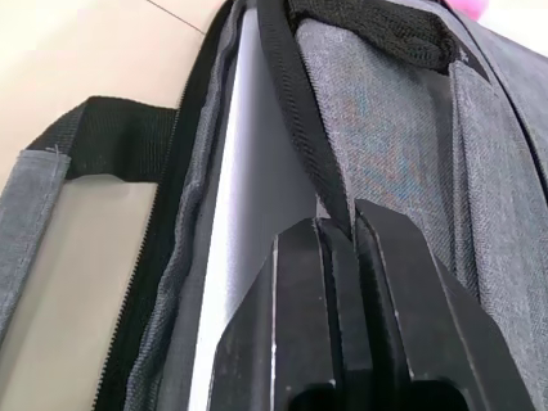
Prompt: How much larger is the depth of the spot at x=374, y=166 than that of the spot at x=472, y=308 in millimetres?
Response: 42 millimetres more distance.

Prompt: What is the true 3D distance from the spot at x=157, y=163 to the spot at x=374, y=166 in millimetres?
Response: ~132 millimetres

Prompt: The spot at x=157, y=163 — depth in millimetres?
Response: About 218 millimetres from the camera.

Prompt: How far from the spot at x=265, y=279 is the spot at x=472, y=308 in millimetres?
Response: ~28 millimetres

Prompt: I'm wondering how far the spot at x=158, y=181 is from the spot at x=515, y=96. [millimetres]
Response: 143 millimetres or so.

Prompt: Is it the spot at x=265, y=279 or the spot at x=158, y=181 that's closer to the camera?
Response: Closer: the spot at x=265, y=279

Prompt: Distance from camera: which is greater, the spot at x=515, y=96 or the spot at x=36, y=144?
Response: The spot at x=36, y=144, it's more distant.

